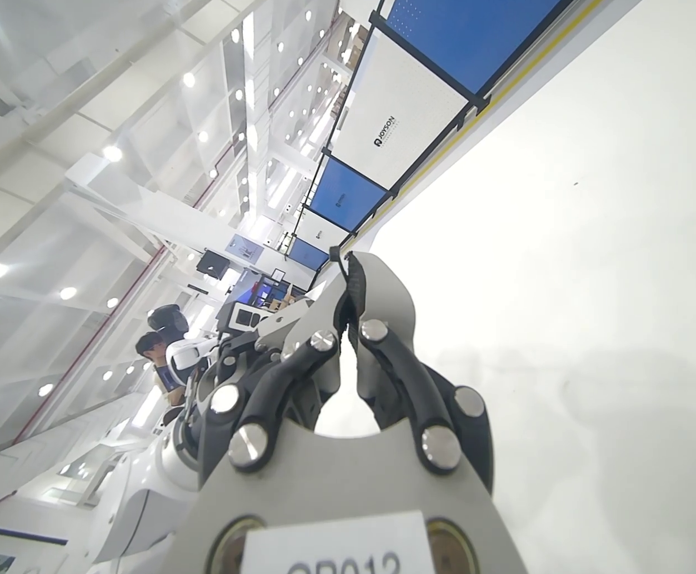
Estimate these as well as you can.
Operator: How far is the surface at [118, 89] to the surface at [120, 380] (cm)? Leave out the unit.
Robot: 644.7
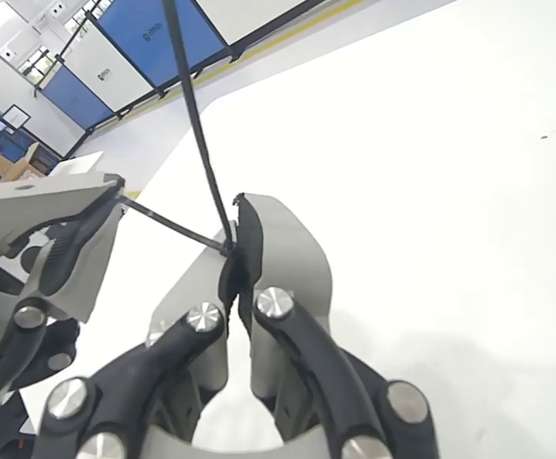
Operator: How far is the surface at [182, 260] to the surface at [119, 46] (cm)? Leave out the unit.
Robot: 379.5
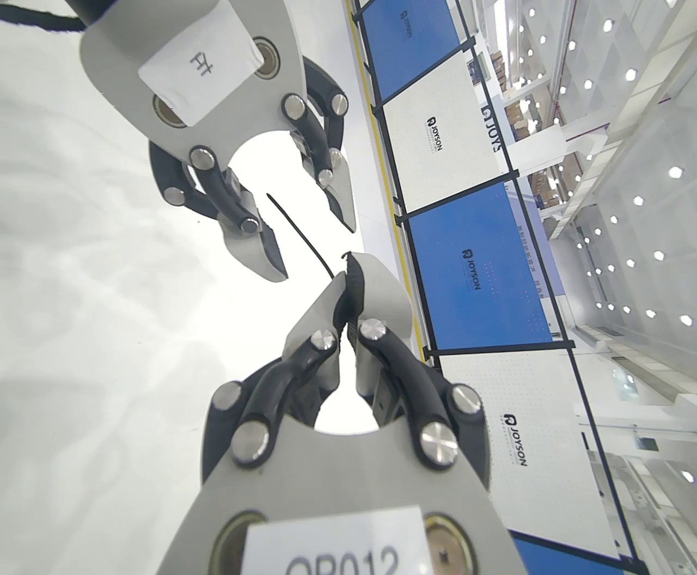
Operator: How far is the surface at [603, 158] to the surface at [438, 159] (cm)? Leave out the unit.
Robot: 488.7
